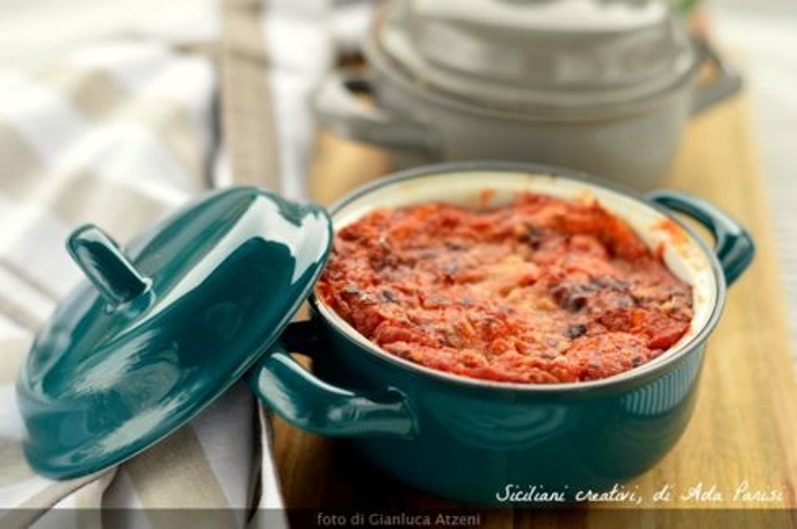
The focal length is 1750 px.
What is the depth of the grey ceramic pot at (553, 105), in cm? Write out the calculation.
Edges: (317, 89), (738, 89)
True size ≈ 13.2 cm
Size in the image = 738 - 317 = 421 px
Distance = focal length * true size / size in the image = 1750 * 13.2 / 421 = 54.9 cm
